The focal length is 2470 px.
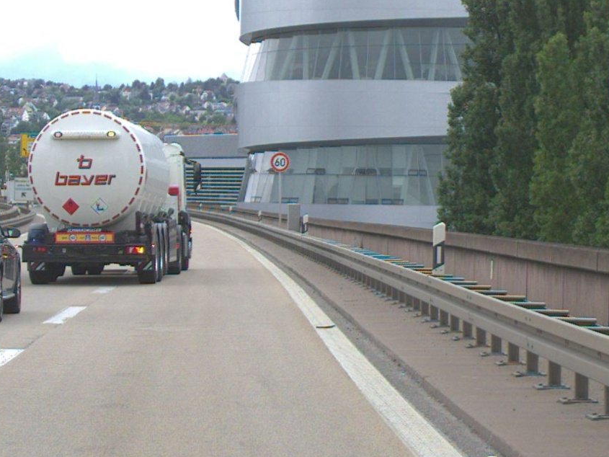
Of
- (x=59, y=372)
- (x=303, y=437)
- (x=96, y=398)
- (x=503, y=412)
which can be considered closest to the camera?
(x=303, y=437)

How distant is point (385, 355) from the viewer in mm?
24836

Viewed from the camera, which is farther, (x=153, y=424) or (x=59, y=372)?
(x=59, y=372)

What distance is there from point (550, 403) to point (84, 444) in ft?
13.5

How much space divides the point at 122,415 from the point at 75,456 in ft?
9.71

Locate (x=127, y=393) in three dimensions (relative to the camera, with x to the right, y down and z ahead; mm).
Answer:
(-1405, 1307, 19651)

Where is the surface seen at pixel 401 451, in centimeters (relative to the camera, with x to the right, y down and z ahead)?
(61, 140, 1558)

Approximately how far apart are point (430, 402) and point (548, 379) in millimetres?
1598

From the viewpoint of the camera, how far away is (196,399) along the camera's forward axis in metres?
19.4

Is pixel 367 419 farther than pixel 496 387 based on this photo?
No

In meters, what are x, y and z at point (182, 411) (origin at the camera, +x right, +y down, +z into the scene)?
(-0.90, 1.35, 18.19)

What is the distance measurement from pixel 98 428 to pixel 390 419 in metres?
2.30

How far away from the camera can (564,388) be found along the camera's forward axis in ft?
63.6

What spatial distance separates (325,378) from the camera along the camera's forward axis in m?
21.6

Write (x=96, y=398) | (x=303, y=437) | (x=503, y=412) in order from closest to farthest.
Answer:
(x=303, y=437)
(x=503, y=412)
(x=96, y=398)

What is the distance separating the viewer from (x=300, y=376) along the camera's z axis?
2202cm

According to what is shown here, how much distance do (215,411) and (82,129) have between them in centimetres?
2863

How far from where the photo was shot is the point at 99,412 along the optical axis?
18.1 metres

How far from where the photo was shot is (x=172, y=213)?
5117 centimetres

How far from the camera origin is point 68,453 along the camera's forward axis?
1511 cm

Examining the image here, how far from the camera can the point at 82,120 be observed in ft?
153

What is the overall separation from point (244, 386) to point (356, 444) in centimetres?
474

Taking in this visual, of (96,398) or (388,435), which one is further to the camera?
(96,398)
